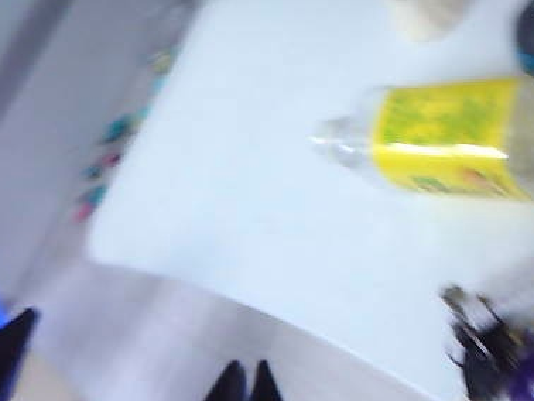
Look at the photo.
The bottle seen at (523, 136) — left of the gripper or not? No.
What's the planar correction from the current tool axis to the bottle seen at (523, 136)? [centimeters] Right: 10.1cm and down: 7.9cm.
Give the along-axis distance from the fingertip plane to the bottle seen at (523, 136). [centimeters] 18.8cm.
